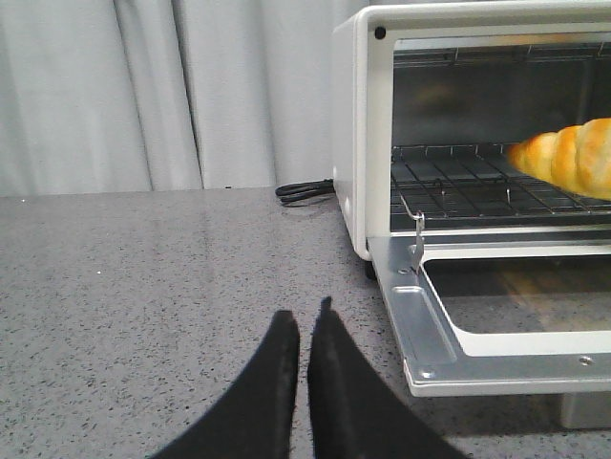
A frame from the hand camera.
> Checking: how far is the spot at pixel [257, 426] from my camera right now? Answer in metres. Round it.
0.07 metres
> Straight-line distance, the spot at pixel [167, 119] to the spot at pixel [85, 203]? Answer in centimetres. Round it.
15 centimetres
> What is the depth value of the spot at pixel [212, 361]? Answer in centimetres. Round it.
29 centimetres
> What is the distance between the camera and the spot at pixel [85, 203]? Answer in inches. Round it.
25 inches
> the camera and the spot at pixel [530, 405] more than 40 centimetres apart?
No
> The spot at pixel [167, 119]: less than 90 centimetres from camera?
Yes
